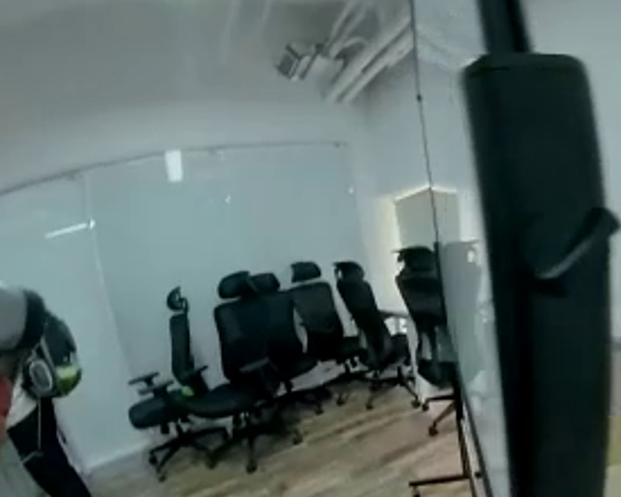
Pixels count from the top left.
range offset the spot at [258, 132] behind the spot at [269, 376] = 1.2 metres
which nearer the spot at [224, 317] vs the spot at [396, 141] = the spot at [224, 317]
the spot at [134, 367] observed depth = 3.0 metres
